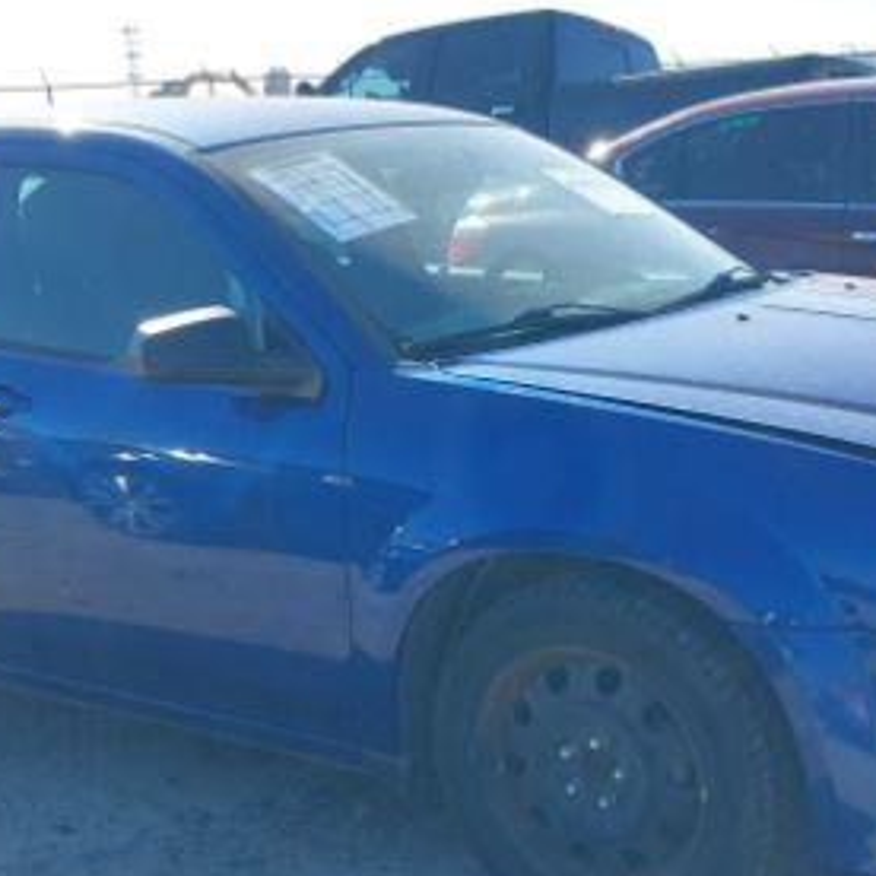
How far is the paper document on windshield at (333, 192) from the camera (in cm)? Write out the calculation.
Edges: (252, 170), (414, 219)
True size ≈ 37.7 cm
Apparent size = √((414 − 252)² + (219 − 170)²) = 169 px
Focal length ≈ 1670 px
Depth = focal length × true size ÷ apparent size = 1670 × 37.7 ÷ 169 = 372.5 cm
